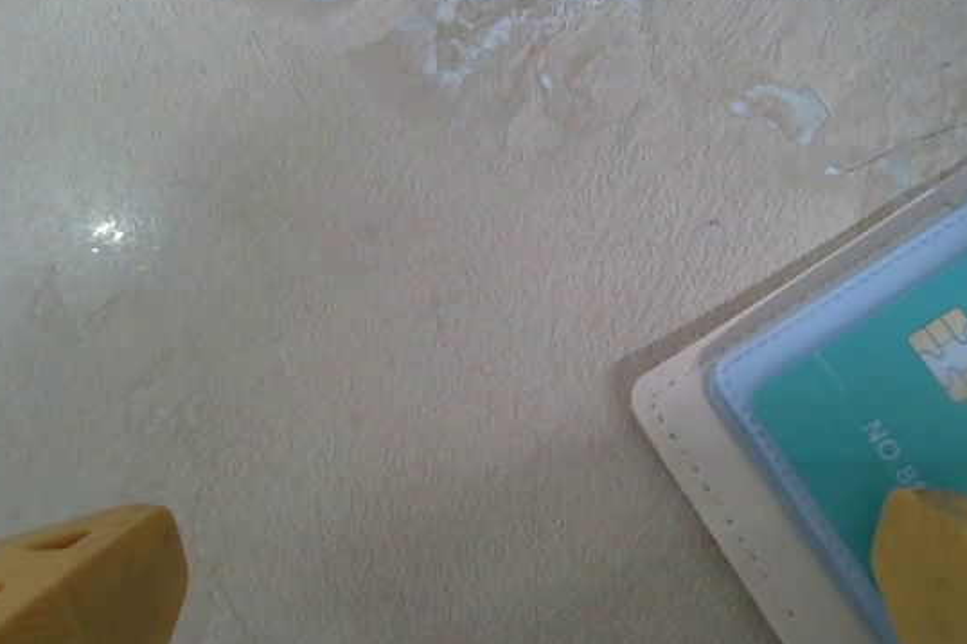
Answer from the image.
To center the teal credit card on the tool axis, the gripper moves 6 cm to the right and 1 cm up.
